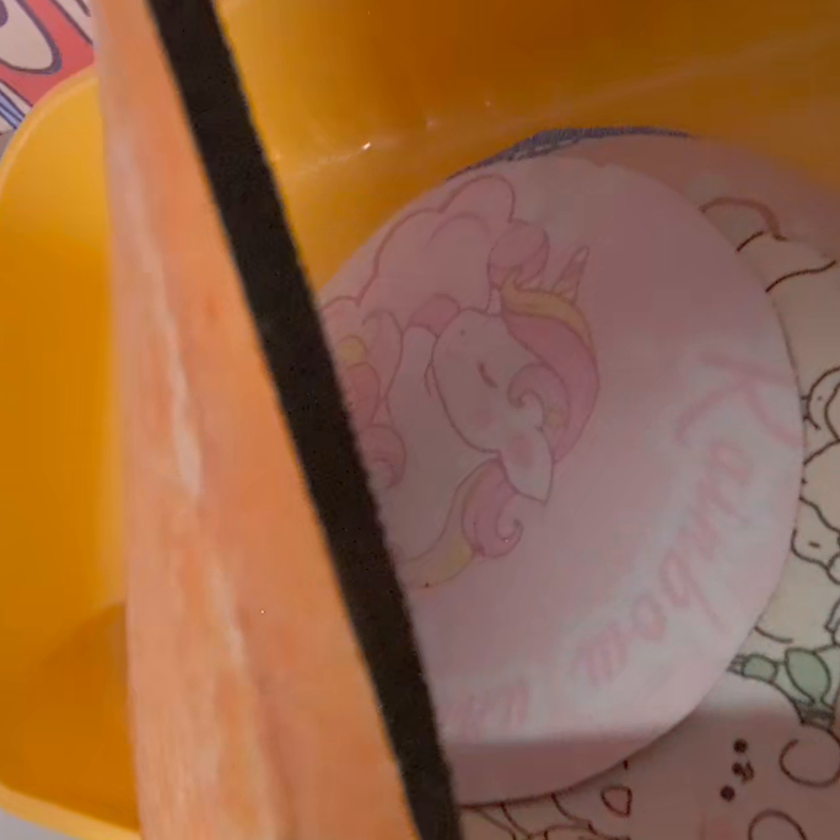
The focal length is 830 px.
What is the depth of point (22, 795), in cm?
28.2
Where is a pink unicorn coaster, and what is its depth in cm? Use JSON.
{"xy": [553, 330], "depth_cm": 23.9}
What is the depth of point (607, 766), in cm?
21.1
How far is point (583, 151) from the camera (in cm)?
24.9
